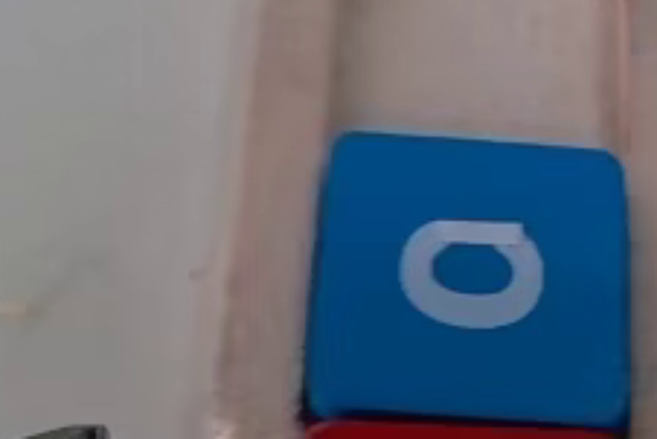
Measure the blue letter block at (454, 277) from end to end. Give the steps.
True span ~ 3.2 cm
Edges: (314, 273), (625, 284)
Span in the image = sqrt((625 - 314)**2 + (284 - 273)**2) = 311 px
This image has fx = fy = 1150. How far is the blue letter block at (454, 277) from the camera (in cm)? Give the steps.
Distance from the camera = focal length * true span / span in the image = 1150 * 3.2 / 311 = 11.8 cm
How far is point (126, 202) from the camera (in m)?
0.127
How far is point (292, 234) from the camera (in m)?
0.123
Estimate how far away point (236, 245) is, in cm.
12.3
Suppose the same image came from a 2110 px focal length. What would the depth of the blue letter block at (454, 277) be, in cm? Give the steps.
Distance from the camera = focal length * true span / span in the image = 2110 * 3.2 / 311 = 21.7 cm
